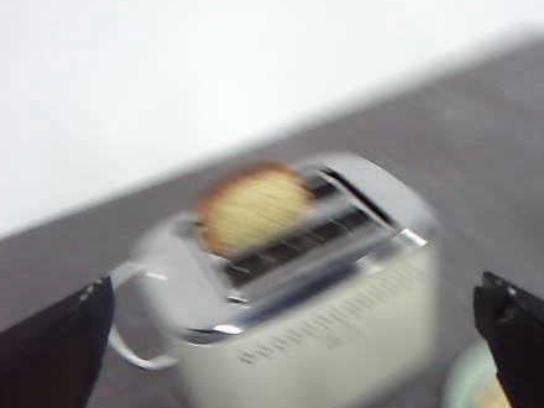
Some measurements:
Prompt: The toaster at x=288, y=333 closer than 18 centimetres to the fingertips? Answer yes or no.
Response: no

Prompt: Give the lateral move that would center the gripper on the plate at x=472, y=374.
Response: 1.0 inches right

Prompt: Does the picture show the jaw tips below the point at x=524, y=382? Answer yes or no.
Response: no

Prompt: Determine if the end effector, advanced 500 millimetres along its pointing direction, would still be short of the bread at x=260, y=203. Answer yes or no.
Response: no

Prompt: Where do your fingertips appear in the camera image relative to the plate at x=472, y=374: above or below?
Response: above

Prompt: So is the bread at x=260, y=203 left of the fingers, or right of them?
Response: left

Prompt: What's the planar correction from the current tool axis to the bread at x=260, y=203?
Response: 1.3 inches left / 4.9 inches down

